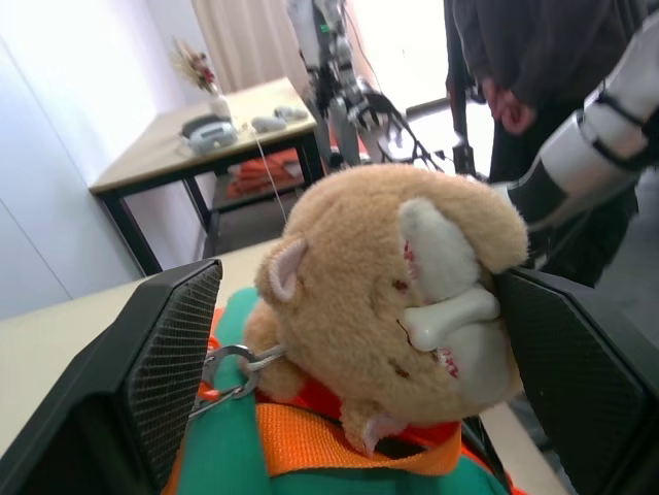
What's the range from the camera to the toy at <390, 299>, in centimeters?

I'd estimate 10.3 cm.

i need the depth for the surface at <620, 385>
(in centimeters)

Roughly 6.1 cm.

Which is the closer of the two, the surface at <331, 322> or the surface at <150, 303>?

Going with the surface at <150, 303>.

